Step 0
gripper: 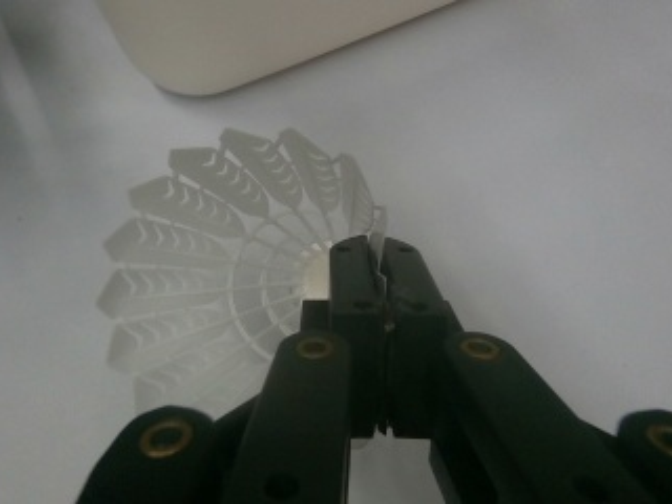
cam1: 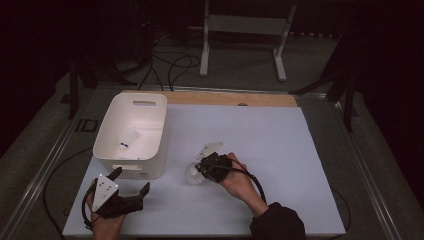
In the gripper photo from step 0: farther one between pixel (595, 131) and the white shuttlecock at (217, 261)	pixel (595, 131)
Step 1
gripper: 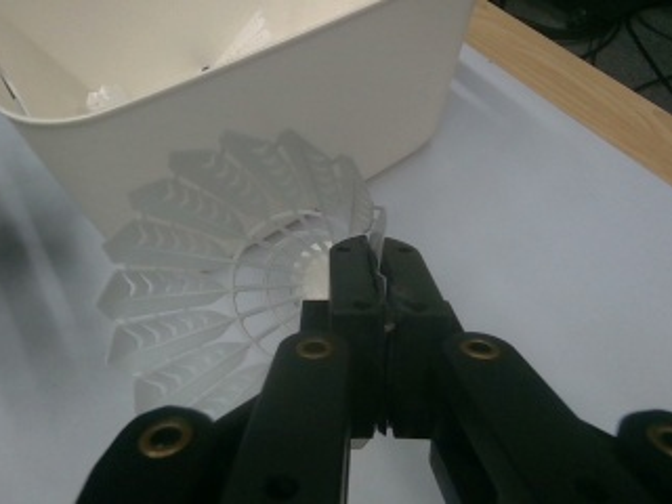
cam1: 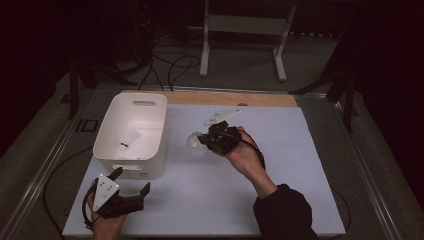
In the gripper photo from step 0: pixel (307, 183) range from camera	17 centimeters
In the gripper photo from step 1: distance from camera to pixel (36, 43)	29 centimeters
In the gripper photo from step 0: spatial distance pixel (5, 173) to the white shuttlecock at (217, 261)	11 centimeters
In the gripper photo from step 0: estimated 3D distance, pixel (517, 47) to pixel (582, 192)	9 centimeters
